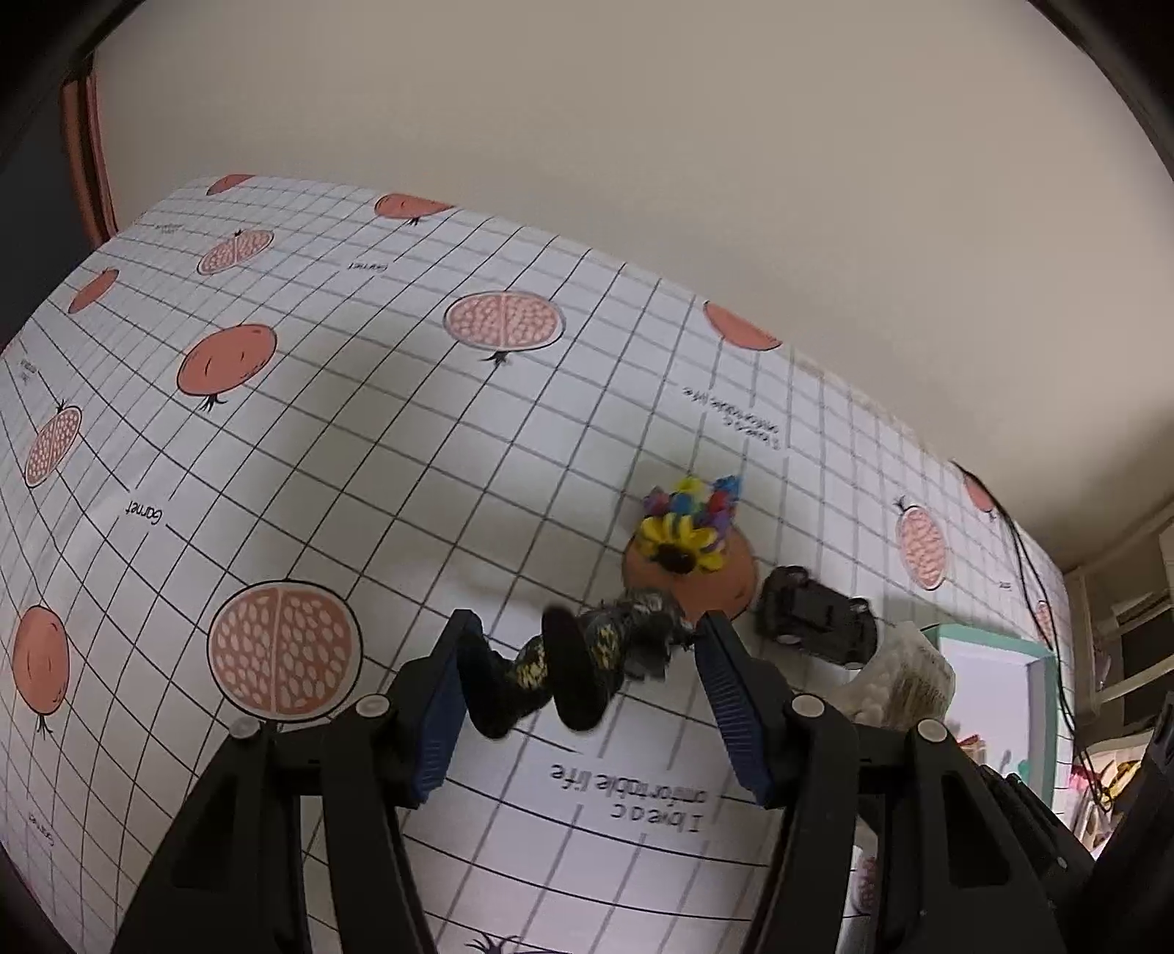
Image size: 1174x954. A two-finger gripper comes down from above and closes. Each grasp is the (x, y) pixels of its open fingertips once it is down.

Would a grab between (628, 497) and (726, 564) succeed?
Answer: Yes

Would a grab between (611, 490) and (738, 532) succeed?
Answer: Yes

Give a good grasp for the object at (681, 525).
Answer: [[613, 518], [729, 546]]

